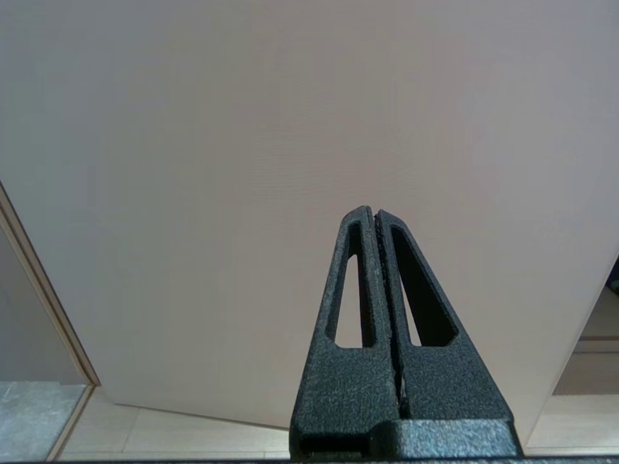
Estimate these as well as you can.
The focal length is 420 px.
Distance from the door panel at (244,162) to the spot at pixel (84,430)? about 79.4 centimetres
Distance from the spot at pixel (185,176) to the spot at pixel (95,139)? about 13.2 centimetres
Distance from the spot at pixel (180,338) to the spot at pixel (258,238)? about 31.7 centimetres
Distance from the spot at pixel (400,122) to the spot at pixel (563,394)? about 88.1 centimetres
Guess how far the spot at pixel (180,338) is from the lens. about 84.0 centimetres
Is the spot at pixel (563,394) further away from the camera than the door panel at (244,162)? yes
